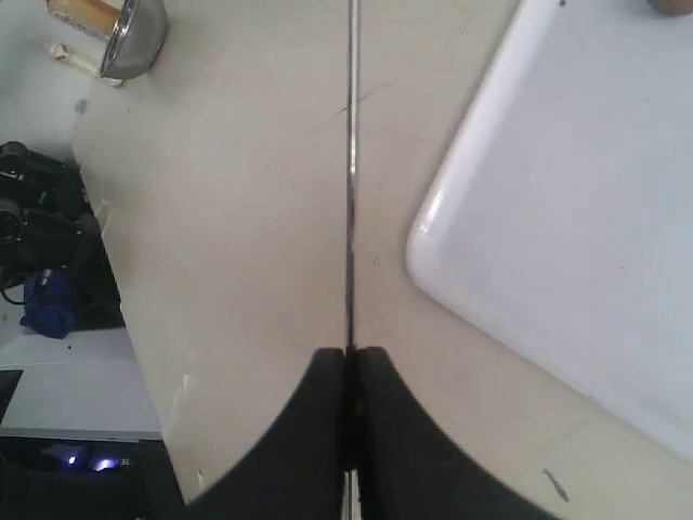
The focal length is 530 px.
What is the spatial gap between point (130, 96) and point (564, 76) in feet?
3.947

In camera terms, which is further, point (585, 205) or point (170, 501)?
point (170, 501)

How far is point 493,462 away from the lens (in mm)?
235

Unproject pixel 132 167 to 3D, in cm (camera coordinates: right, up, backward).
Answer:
(-39.9, 13.4, -100.8)

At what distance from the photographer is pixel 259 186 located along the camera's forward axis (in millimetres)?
522

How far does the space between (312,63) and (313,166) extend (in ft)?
0.412

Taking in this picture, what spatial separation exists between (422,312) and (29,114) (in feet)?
6.979

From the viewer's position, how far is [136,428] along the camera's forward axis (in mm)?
1346

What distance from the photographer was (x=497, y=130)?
291 millimetres

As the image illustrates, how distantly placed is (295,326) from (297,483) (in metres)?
0.329

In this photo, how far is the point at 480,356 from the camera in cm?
25.7

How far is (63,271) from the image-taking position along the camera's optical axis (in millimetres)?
1071

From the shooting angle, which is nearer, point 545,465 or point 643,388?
point 643,388

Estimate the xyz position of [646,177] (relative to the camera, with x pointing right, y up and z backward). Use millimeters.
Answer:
(122, 25, -218)

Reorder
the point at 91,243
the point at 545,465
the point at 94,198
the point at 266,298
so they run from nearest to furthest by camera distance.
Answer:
the point at 545,465
the point at 266,298
the point at 91,243
the point at 94,198

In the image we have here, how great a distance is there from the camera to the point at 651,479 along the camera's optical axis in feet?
0.609

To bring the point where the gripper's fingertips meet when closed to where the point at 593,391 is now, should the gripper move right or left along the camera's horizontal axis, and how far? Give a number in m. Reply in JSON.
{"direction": "right", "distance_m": 0.094}

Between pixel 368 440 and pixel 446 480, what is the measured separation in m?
0.019

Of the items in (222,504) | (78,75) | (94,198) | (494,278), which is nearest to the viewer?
(222,504)

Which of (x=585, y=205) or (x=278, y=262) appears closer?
(x=585, y=205)

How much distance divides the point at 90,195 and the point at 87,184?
0.112 metres

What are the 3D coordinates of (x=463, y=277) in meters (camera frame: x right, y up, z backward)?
(0.062, -0.020, -0.278)

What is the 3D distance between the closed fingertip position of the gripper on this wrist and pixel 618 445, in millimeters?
132

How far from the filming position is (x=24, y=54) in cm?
192.9

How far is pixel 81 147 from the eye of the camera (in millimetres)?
1685

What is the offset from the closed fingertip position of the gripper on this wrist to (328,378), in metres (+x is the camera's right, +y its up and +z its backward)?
(-0.005, 0.008, 0.020)

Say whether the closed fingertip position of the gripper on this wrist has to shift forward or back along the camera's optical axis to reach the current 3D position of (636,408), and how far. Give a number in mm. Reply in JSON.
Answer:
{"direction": "forward", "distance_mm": 72}
